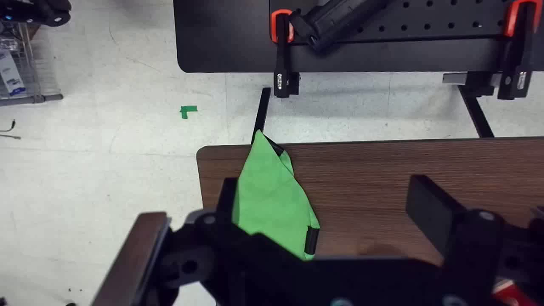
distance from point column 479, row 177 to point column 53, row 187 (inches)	68.8
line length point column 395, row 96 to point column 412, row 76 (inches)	3.3
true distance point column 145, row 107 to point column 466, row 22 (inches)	47.2
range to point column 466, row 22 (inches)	16.0
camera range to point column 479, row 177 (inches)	18.0
